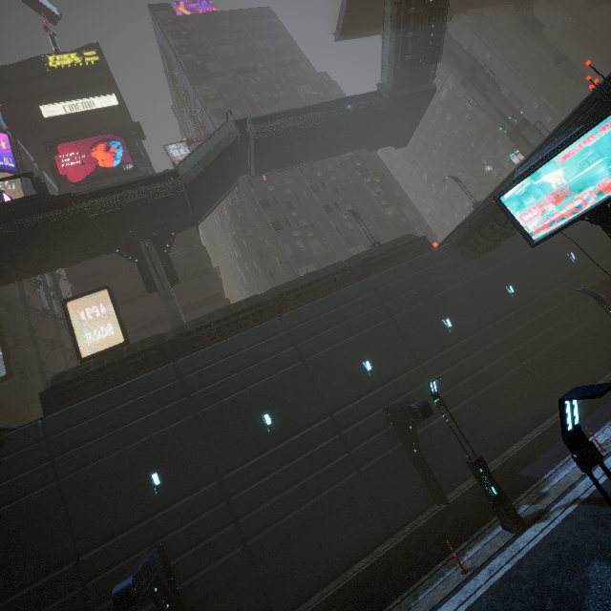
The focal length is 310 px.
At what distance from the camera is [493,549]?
1036cm

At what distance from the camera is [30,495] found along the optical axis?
41.9 ft

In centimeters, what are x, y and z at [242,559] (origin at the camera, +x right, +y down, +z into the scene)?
(-270, 1082, 1299)

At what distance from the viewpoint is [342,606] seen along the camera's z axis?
11469mm

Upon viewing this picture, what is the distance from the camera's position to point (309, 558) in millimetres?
13531

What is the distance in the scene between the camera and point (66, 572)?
12.0m

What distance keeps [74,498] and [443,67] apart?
7616 centimetres

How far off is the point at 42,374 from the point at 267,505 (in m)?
22.3

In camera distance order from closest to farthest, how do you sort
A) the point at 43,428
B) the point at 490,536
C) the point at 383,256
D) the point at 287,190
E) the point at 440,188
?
the point at 490,536
the point at 43,428
the point at 383,256
the point at 287,190
the point at 440,188

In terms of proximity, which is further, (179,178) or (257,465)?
(179,178)

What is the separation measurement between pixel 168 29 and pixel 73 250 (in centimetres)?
3776

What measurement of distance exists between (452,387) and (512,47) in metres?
65.4

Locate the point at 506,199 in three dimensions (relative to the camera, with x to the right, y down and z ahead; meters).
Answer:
(4.84, -2.56, 7.36)

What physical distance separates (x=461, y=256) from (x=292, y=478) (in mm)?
17273

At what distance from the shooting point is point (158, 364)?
1580 centimetres

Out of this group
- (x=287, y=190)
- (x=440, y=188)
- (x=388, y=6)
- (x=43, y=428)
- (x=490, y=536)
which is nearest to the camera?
(x=490, y=536)

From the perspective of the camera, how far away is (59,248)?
66.4 ft

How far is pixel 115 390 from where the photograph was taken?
1463 cm

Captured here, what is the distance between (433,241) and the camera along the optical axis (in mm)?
35438

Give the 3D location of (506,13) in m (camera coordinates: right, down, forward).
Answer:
(36.71, -53.28, 55.81)

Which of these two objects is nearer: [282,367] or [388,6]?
[282,367]

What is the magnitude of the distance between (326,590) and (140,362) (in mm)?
13414

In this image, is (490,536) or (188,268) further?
(188,268)
